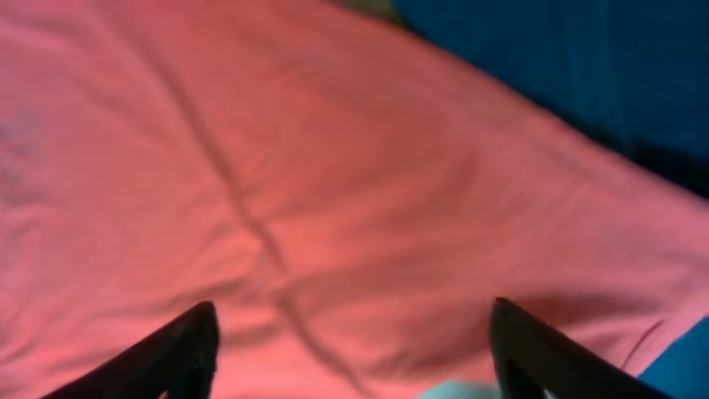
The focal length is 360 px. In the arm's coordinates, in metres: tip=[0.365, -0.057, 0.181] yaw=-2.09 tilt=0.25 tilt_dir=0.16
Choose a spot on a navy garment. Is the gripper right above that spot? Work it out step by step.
Navy garment: pixel (604, 59)
Going straight down, the gripper lands at: (392, 186)
Gap right in the image ~ 0.132 m
Gap up in the image ~ 0.090 m
Image right, in the arm's axes = (cos(yaw), sin(yaw)) = (cos(-2.09), sin(-2.09)) = (-0.496, -0.868)
Image up, in the arm's axes = (-sin(yaw), cos(yaw)) = (0.868, -0.496)
Move = gap right * image right + gap up * image up = 0.132 * (-0.496, -0.868) + 0.090 * (0.868, -0.496) = (0.013, -0.159) m
Target = tip + move = (0.365, -0.057) + (0.013, -0.159) = (0.378, -0.216) m
Length of the move = sqrt(0.013**2 + (-0.159)**2) = 0.160 m
Lined up (within 0.02 m)? 0.160 >= 0.02, so no
